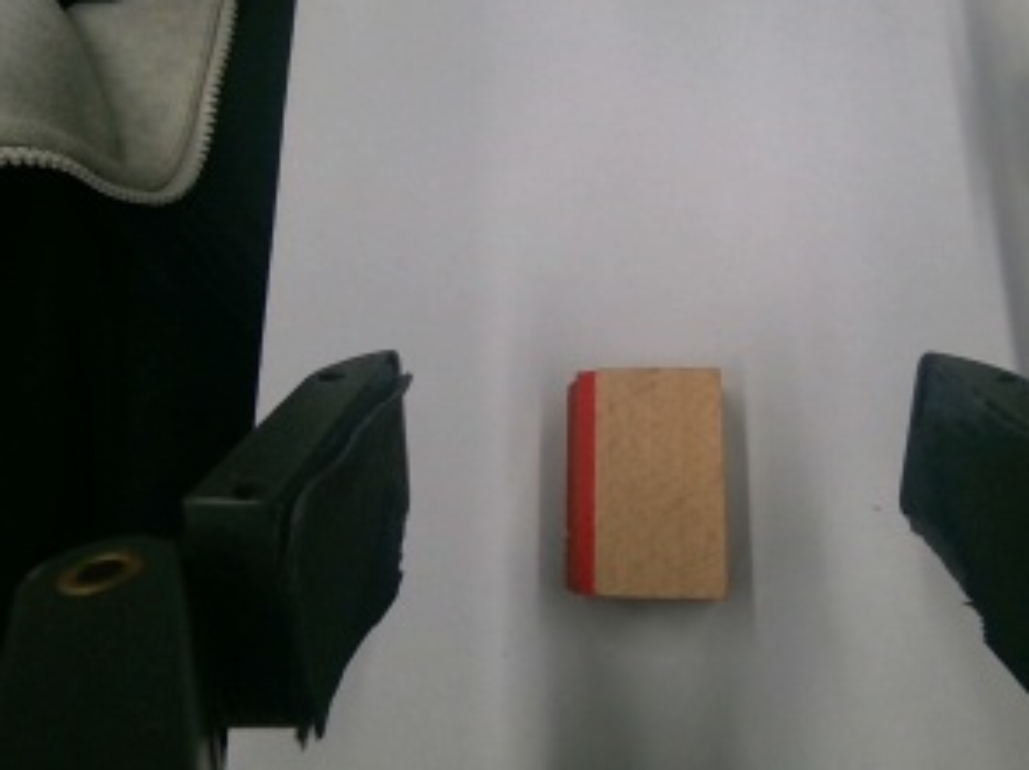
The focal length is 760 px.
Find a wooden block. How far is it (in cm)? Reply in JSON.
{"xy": [649, 547], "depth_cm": 11.6}
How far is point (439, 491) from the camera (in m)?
0.138
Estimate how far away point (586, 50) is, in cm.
15.4
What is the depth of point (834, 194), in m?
0.140
